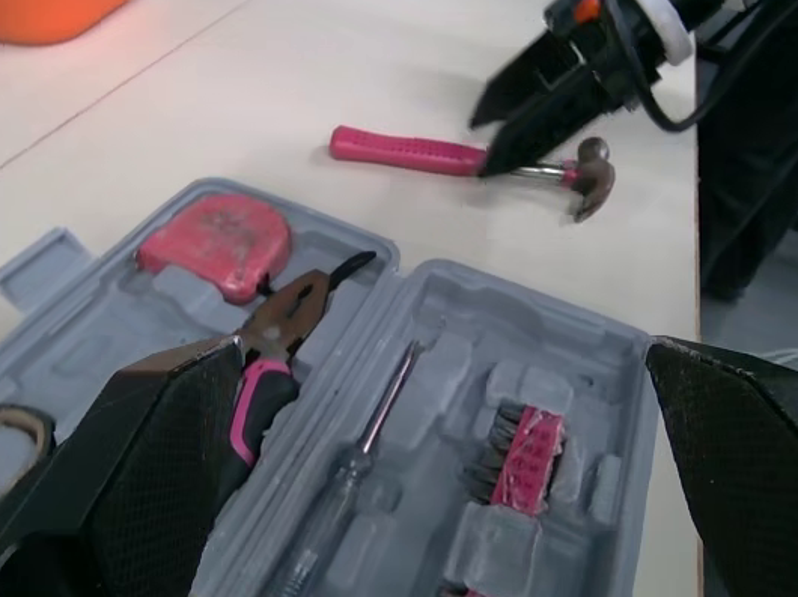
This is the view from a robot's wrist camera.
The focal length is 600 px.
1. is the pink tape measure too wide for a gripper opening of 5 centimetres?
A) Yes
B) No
A) Yes
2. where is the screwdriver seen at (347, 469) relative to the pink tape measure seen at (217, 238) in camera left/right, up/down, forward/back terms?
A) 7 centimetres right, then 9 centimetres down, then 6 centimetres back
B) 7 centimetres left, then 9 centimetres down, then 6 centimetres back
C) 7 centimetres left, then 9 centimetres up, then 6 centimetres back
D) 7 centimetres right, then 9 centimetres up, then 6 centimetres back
A) 7 centimetres right, then 9 centimetres down, then 6 centimetres back
